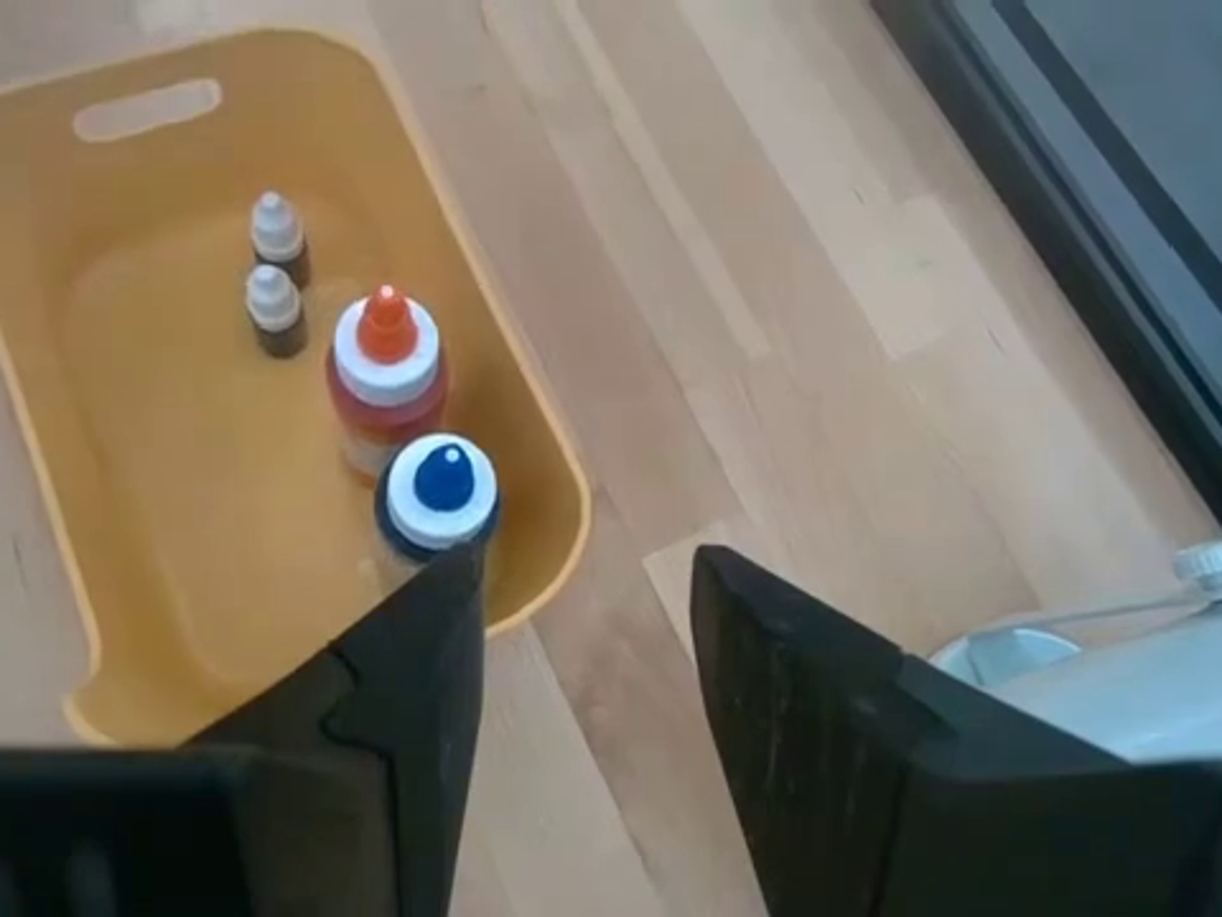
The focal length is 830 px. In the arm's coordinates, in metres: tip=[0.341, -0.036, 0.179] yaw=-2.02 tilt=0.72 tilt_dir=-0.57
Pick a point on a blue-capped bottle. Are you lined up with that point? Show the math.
Blue-capped bottle: at (436, 500)
Spot straight below the gripper: (491, 705)
Error right in the image: about -0.021 m
Error up in the image: about 0.042 m
Image right, in the arm's axes = (cos(yaw), sin(yaw)) = (cos(-2.02), sin(-2.02)) = (-0.434, -0.901)
Image up, in the arm's axes = (-sin(yaw), cos(yaw)) = (0.901, -0.434)
Move = error right * image right + error up * image up = -0.021 * (-0.434, -0.901) + 0.042 * (0.901, -0.434) = (0.047, 0.001) m
Target = tip + move = (0.341, -0.036) + (0.047, 0.001) = (0.388, -0.035) m
Distance to move = sqrt(0.047^2 + 0.001^2) = 0.047 m
Lined up (within 0.02 m)? 0.047 >= 0.02, so no
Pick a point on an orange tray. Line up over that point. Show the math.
Orange tray: at (210, 510)
Spot straight below the gripper: (491, 705)
Error right in the image: about -0.101 m
Error up in the image: about 0.064 m
Image right, in the arm's axes = (cos(yaw), sin(yaw)) = (cos(-2.02), sin(-2.02)) = (-0.434, -0.901)
Image up, in the arm's axes = (-sin(yaw), cos(yaw)) = (0.901, -0.434)
Move = error right * image right + error up * image up = -0.101 * (-0.434, -0.901) + 0.064 * (0.901, -0.434) = (0.101, 0.063) m
Target = tip + move = (0.341, -0.036) + (0.101, 0.063) = (0.442, 0.027) m
Distance to move = sqrt(0.101^2 + 0.063^2) = 0.119 m
Lined up to begin with (within 0.02 m)? 0.119 >= 0.02, so no
